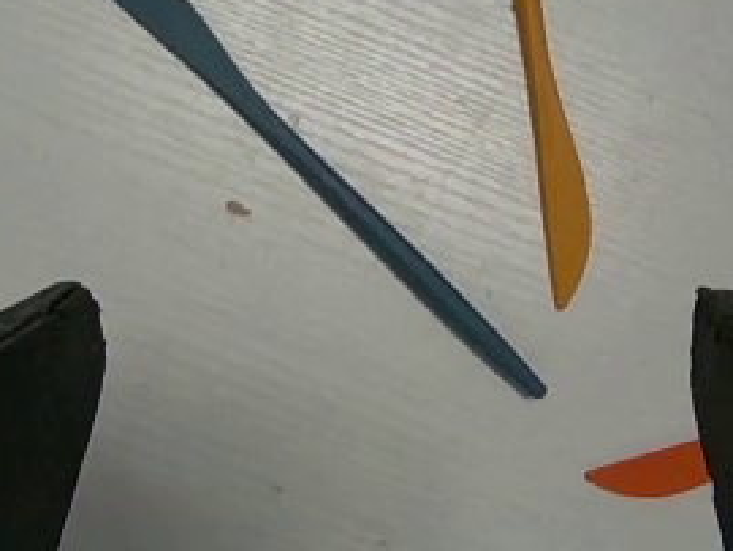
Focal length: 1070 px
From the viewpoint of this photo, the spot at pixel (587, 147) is 320 millimeters away.
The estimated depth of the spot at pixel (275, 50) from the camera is 303 millimeters.
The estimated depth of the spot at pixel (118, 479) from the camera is 300 millimeters.
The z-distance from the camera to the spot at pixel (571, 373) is 321 millimeters.
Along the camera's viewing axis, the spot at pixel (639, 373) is 325 millimeters out.
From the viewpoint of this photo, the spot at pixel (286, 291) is 306 millimeters away.
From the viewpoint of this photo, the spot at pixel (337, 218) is 308 millimeters away.
